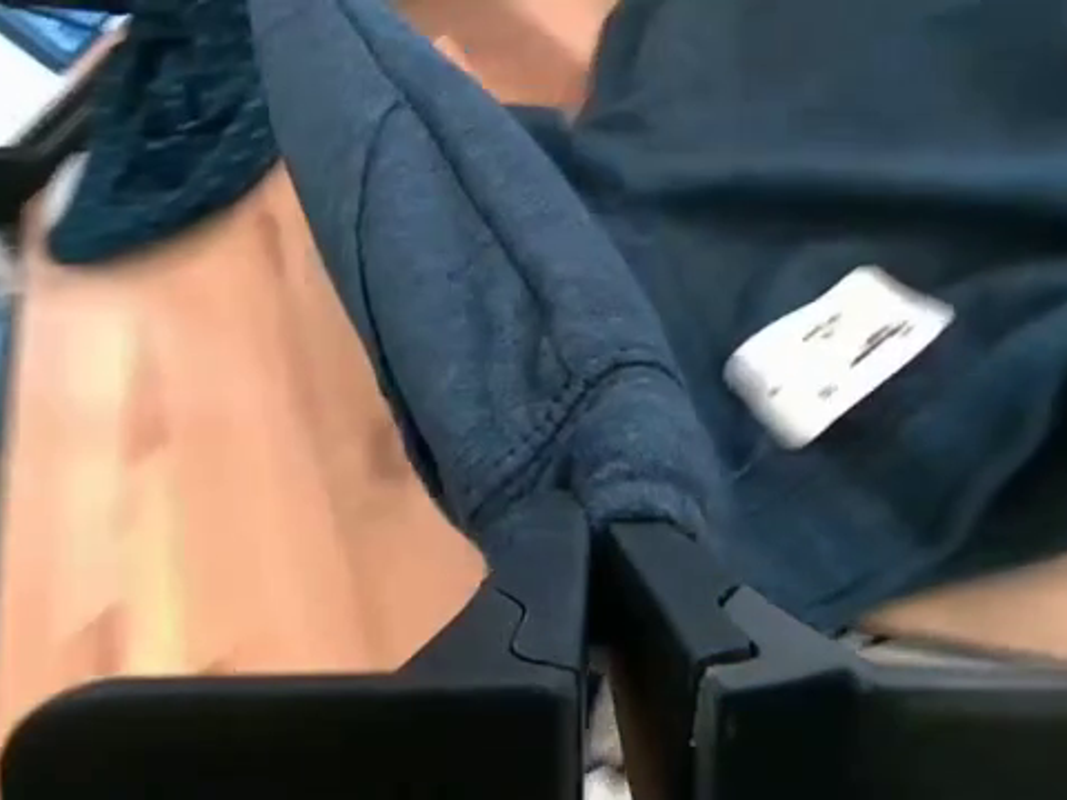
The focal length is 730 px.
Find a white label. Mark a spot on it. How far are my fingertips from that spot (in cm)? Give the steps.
Where the fingertips would meet: pixel (595, 526), depth ≈ 10.9 cm
White label: pixel (841, 350), depth ≈ 20.1 cm
Ahead = object depth − fingertip depth = 20.1 − 10.9 = 9.2 cm
Right of the fingertips ≈ 7.7 cm
Down from the fingertips ≈ -3.3 cm
Total distance = √(ahead² + right² + down²) = √(9.2² + 7.7² + (-3.3)²) = 12.4 cm
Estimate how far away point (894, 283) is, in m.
0.21
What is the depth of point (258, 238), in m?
0.40
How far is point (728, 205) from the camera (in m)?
0.24
